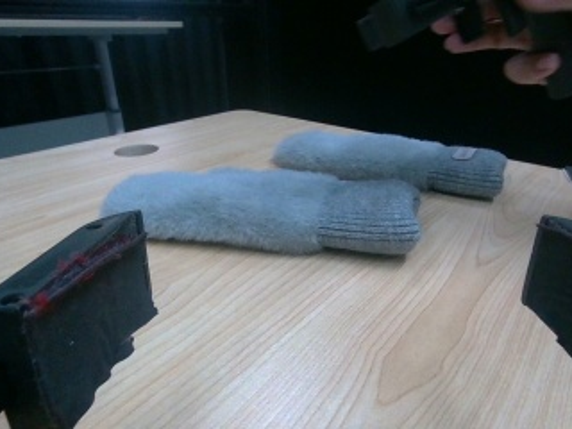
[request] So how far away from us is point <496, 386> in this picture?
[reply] About 15.6 centimetres.
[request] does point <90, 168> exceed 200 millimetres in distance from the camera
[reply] yes
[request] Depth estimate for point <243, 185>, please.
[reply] 27.3 centimetres.
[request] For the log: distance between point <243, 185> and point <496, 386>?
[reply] The distance is about 18.8 centimetres.
